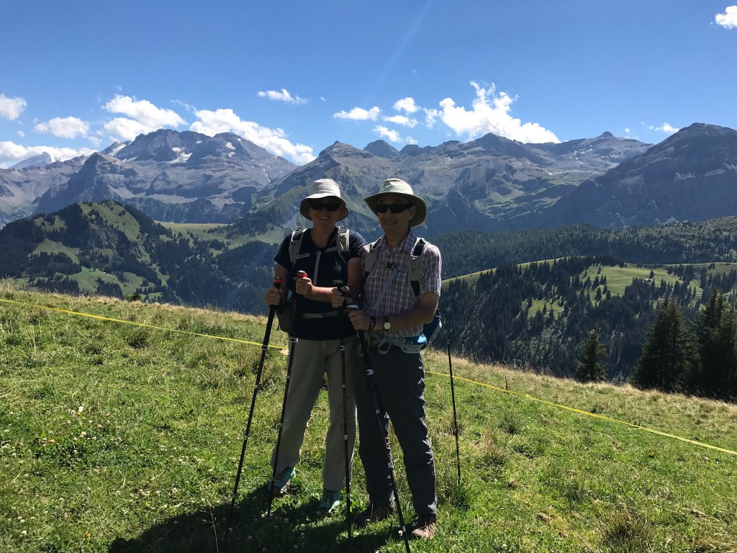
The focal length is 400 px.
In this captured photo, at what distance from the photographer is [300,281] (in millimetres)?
4910

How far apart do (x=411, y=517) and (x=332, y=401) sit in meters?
1.94

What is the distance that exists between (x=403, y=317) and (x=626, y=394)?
19862 millimetres

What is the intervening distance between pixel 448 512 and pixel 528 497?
1.70m

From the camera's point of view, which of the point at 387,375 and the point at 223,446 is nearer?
the point at 387,375

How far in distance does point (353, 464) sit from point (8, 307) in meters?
12.1

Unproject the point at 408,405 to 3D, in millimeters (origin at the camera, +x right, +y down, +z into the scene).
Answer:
(512, 1655, 5164)

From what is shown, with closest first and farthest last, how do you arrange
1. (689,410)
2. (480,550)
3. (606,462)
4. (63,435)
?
(480,550) → (63,435) → (606,462) → (689,410)

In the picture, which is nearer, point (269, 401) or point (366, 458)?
point (366, 458)

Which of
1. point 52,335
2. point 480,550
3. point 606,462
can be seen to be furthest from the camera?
point 52,335

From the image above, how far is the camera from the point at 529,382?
19.2 metres

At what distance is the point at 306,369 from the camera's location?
5.66 m

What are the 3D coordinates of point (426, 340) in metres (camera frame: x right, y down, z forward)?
(0.76, 0.83, 5.27)

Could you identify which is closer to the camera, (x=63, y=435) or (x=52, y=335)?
(x=63, y=435)

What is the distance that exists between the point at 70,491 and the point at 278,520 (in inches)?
113

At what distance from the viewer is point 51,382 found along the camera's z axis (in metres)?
8.01

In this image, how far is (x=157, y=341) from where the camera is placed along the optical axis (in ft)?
39.1

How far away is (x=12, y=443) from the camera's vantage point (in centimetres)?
609

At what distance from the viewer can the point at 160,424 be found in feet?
24.7

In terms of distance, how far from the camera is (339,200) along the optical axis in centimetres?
554

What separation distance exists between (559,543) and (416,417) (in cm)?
266

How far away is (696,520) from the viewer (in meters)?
6.11

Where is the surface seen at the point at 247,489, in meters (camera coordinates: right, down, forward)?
(-1.83, 3.24, 6.11)
